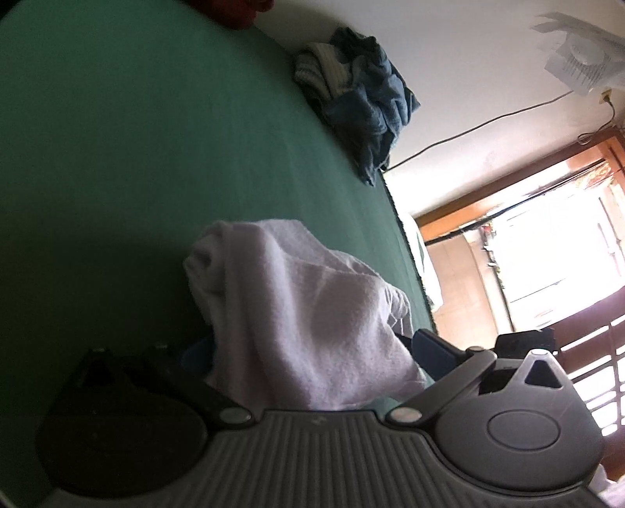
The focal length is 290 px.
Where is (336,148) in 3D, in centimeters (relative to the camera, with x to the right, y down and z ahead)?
(2.4, -19.3, 47.0)

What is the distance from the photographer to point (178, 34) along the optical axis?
21.8cm

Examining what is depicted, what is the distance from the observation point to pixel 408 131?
32.84 inches

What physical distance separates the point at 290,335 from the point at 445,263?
256.4 centimetres

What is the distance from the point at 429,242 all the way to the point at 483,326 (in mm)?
1147

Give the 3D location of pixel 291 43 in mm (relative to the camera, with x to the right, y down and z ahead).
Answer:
(-65, -454, 483)

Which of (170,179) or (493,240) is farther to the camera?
(493,240)

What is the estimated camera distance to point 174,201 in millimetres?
164

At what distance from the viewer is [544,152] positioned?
1.07m

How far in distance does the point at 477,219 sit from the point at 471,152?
61.0 cm

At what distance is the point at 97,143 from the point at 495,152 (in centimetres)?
131.9

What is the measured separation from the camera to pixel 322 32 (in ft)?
1.55

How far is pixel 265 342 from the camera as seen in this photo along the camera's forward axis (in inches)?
4.13

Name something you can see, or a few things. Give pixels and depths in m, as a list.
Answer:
- white cloth [305,324]: 0.124 m

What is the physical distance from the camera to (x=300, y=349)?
0.374ft

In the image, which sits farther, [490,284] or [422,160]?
[490,284]

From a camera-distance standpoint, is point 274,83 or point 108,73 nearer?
point 108,73

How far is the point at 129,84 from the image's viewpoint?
15.2 centimetres
